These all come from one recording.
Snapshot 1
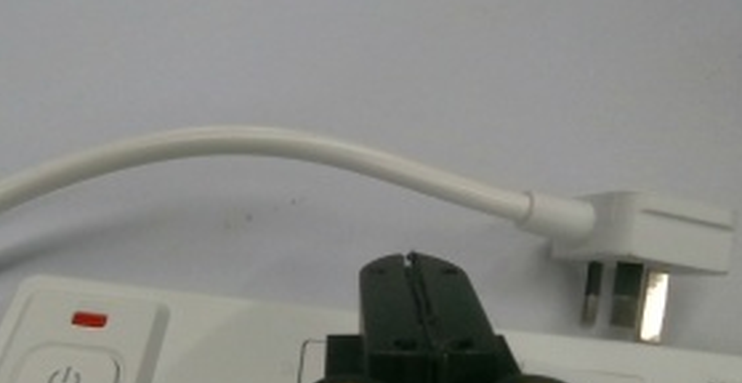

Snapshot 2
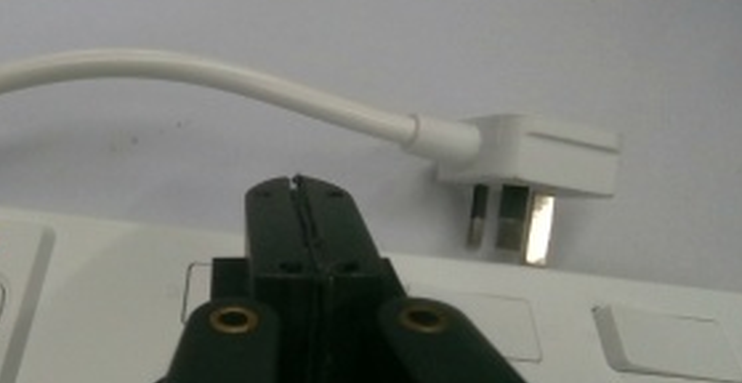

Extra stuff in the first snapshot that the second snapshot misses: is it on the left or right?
Left

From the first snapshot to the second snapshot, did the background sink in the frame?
No

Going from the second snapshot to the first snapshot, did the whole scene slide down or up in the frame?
Down

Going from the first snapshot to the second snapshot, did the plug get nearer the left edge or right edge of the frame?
Left edge

